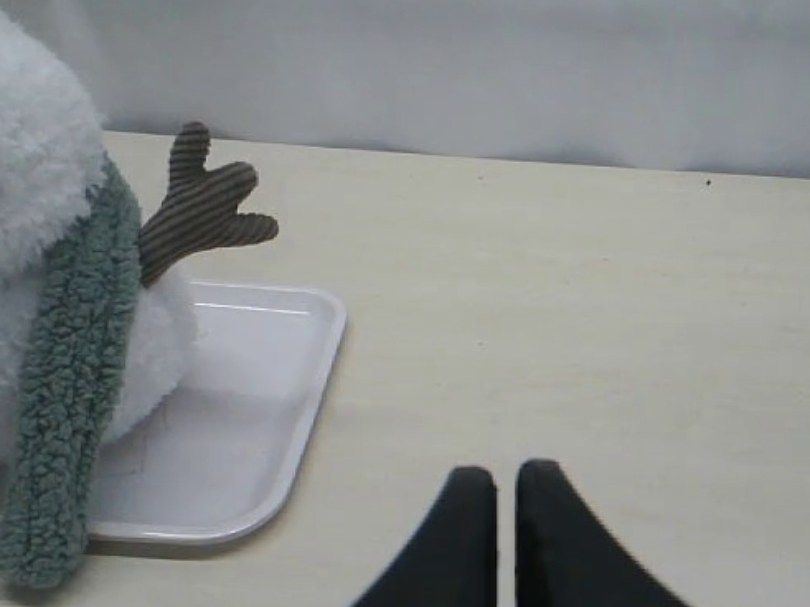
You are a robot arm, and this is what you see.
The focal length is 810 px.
Operator: how big is the green scarf seen at (73, 367) lengthwise
[mm]
Robot: 167 mm
Operator: Tell me the distance between the snowman seen at (70, 304) and the white tray seen at (205, 472). [mm]
Robot: 104 mm
